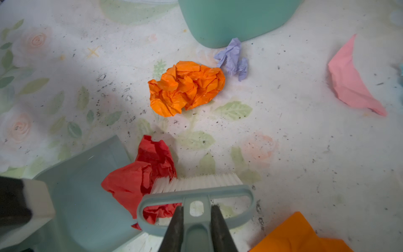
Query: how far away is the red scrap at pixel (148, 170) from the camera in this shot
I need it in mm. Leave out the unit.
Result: 167
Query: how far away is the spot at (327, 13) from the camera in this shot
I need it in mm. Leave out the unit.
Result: 231
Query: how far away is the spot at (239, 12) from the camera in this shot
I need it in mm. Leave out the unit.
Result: 183
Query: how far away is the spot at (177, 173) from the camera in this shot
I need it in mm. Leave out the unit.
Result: 197
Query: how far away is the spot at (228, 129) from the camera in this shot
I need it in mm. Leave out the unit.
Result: 204
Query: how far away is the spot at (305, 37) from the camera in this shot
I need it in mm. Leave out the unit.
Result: 226
